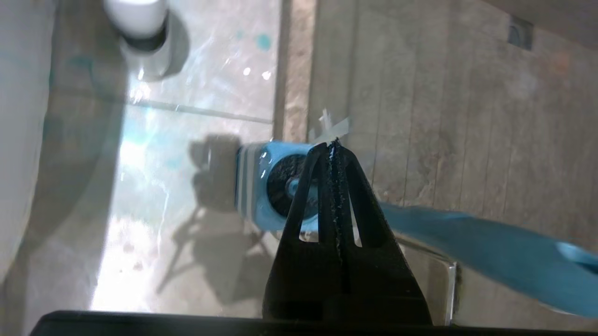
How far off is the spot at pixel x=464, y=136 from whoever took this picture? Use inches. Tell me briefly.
Looks like 26.8 inches.
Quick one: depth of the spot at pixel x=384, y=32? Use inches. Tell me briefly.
About 22.2 inches from the camera.
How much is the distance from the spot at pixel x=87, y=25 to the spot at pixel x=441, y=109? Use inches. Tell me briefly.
Straight line: 25.7 inches.
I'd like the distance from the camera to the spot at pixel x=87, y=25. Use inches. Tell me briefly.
It's roughly 16.0 inches from the lens.
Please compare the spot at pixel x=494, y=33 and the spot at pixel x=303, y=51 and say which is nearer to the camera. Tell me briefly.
The spot at pixel x=303, y=51, by the look of it.
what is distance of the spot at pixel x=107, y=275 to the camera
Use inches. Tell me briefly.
It's about 16.7 inches away.
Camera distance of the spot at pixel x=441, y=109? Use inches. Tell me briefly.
25.5 inches from the camera.
